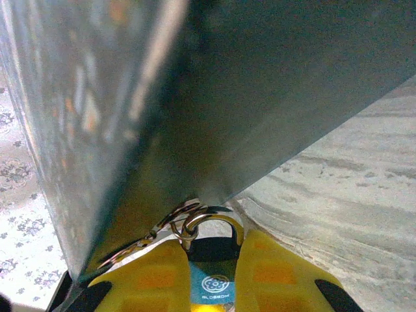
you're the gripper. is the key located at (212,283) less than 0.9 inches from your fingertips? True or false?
true
